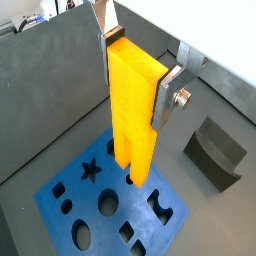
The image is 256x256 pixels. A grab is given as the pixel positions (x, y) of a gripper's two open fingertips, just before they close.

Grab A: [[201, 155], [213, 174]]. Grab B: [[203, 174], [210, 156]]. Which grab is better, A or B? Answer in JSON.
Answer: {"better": "B", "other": "too_narrow"}

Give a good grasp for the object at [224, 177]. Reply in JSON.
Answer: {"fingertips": [[189, 158], [210, 151]]}

